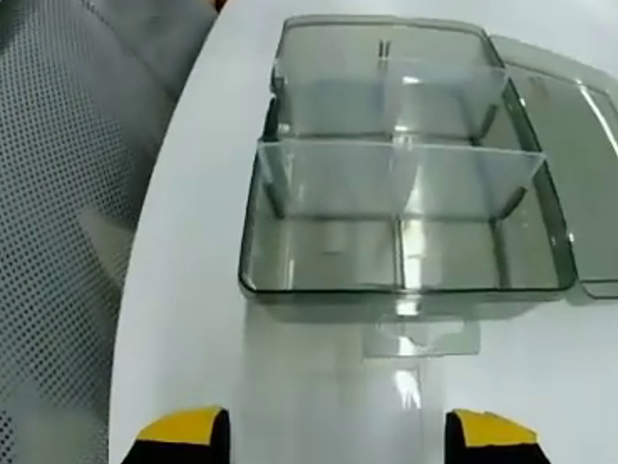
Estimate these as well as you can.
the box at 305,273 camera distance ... 6 in
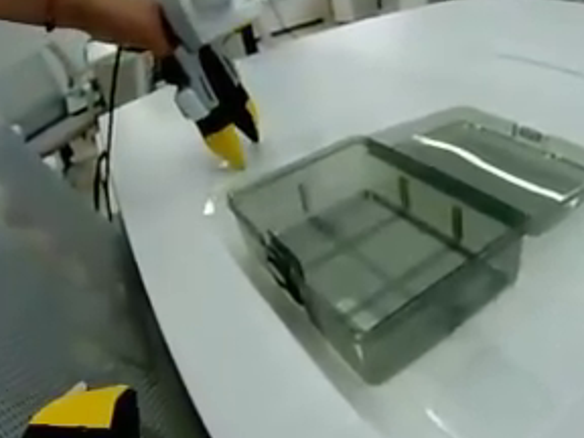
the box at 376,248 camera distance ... 11 in
